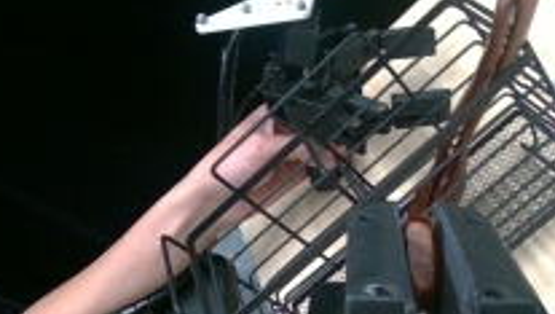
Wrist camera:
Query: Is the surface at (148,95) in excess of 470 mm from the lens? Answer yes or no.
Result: Yes
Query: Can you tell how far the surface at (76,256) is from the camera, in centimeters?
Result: 132.6 cm
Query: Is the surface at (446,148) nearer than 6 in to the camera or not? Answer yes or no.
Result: No
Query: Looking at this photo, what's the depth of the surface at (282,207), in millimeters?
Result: 519 mm
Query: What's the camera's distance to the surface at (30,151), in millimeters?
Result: 1212 mm
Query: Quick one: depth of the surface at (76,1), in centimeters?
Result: 103.1 cm
